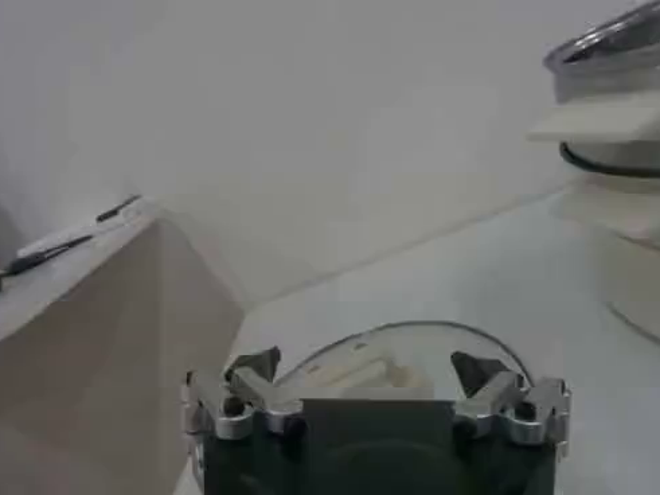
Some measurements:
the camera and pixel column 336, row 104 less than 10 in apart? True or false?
False.
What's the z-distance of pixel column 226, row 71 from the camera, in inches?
23.4 in.
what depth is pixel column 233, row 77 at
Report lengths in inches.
23.5 in.
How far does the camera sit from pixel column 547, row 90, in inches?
23.5 in.
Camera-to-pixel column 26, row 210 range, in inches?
26.2 in.
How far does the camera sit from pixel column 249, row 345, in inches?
23.9 in.
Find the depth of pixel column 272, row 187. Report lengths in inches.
25.7 in.
